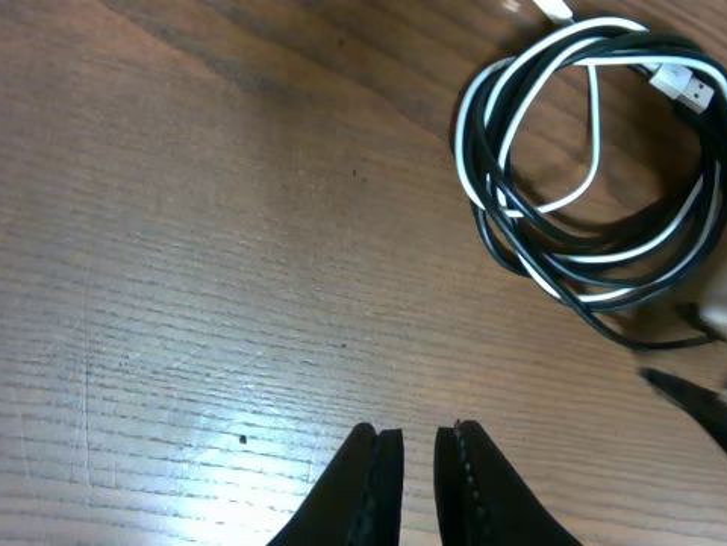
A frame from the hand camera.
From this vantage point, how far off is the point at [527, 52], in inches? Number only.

7.6

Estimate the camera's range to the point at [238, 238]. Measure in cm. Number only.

19.1

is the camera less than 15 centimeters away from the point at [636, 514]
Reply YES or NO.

NO.

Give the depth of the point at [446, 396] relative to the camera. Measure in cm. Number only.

21.9

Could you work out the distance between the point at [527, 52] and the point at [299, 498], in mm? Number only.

209

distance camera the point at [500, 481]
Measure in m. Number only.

0.067

